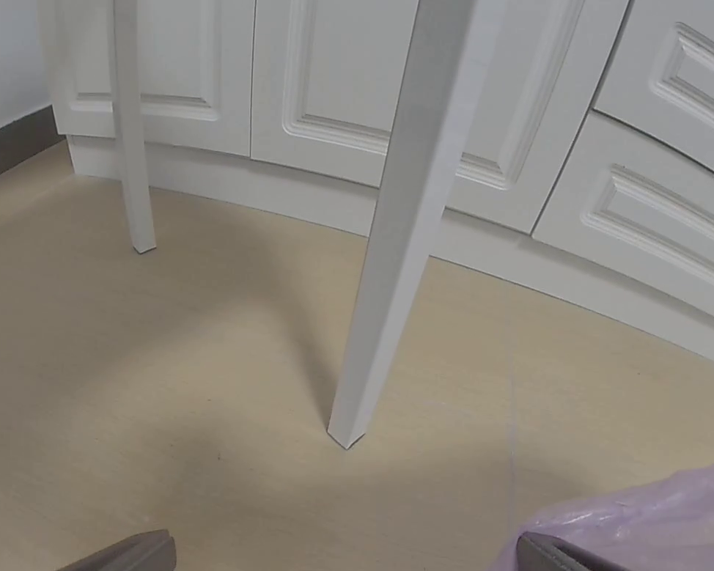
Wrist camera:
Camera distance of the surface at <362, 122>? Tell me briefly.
Looks like 18.5 inches.
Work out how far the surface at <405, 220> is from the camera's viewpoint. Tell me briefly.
7.0 inches.
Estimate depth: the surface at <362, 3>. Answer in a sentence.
The depth is 15.1 inches.
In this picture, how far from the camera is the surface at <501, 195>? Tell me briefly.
Maybe 18.8 inches.
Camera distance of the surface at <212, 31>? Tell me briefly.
Maybe 17.0 inches.
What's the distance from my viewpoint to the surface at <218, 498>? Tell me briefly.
Approximately 9.7 inches.
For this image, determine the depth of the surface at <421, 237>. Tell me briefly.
Roughly 7.3 inches.
